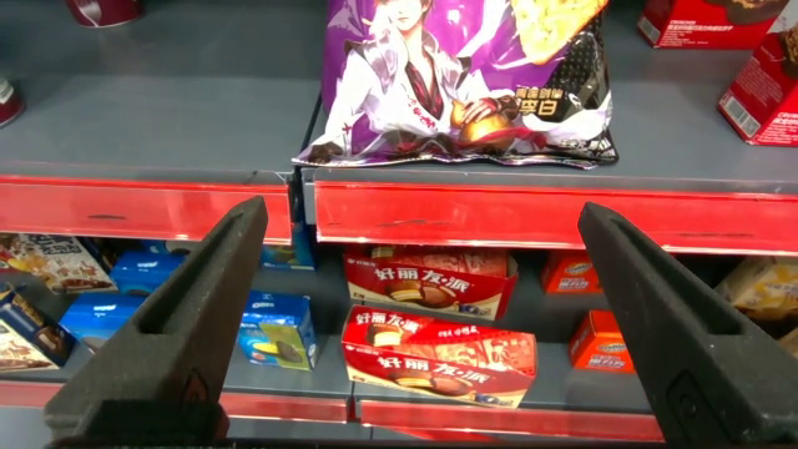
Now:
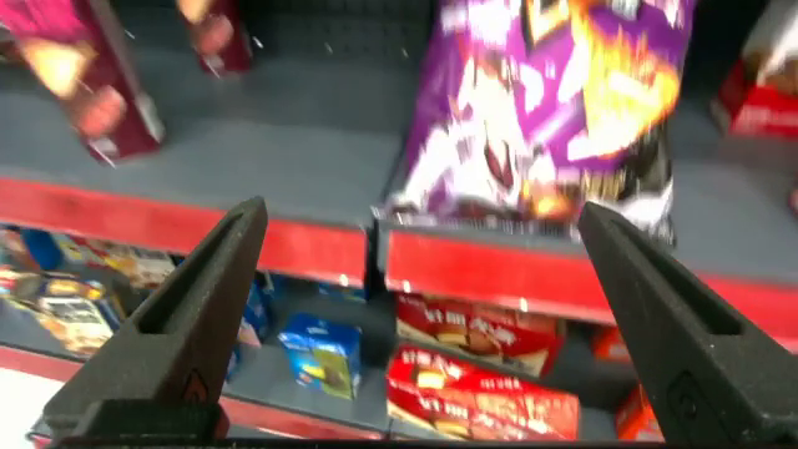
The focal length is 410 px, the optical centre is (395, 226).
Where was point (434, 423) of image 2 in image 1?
[396, 380]
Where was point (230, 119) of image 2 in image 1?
[116, 75]
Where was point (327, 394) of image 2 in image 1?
[284, 369]
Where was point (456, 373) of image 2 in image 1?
[413, 328]
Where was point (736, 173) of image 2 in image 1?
[668, 86]
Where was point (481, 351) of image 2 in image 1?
[437, 303]
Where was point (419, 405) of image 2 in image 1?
[379, 366]
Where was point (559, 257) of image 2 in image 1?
[501, 187]
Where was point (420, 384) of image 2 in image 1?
[377, 344]
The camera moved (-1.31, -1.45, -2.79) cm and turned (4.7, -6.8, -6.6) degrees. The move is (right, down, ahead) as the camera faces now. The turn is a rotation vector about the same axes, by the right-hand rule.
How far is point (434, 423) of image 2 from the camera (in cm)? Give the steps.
Same point in image 1: (396, 380)
Lens distortion: small
Without the rotation = (396, 380) rotated by (-4.7, 6.8, 6.6) degrees = (425, 422)
Shift in x = 425 - 434 = -9 px, too small to triangulate
Depth ≈ 52.2 cm
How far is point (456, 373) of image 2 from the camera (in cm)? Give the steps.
Same point in image 1: (413, 328)
Lens distortion: small
Without the rotation = (413, 328) rotated by (-4.7, 6.8, 6.6) degrees = (449, 370)
Shift in x = 449 - 456 = -7 px, too small to triangulate
Depth ≈ 50.0 cm
